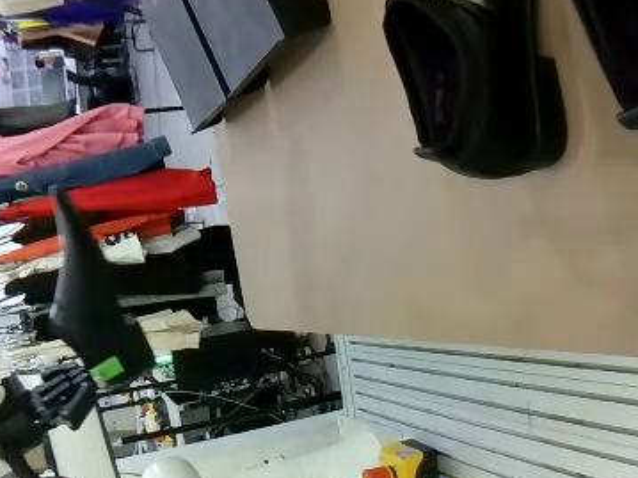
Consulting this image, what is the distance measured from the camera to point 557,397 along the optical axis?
0.645 m

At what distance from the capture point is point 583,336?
1.412ft

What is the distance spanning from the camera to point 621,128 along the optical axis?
0.376 m

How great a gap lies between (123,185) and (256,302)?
116.6 centimetres

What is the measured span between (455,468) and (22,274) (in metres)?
1.648

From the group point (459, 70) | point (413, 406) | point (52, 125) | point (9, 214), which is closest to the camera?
point (459, 70)

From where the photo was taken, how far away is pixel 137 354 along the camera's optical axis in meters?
0.780

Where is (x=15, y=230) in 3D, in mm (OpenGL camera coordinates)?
(-1051, 50, -2073)

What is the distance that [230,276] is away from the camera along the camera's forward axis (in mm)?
2241

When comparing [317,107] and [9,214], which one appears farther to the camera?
[9,214]

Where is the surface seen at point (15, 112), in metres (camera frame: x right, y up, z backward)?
(-1.129, 0.502, -2.221)

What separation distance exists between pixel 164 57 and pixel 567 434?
2.798ft

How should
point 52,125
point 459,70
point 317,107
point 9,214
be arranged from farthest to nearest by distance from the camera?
point 52,125 → point 9,214 → point 317,107 → point 459,70

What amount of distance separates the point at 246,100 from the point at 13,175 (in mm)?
1350

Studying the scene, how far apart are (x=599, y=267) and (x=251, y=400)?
3.509 meters

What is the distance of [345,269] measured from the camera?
2.531ft

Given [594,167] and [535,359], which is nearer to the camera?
[594,167]

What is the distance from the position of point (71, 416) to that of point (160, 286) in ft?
4.748

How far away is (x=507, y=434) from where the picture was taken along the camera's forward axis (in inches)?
28.93

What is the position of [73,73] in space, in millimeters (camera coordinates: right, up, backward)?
(-2629, 1864, -6567)

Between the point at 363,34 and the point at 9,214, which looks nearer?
the point at 363,34

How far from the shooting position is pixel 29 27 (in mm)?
5158

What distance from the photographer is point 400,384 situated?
38.07 inches
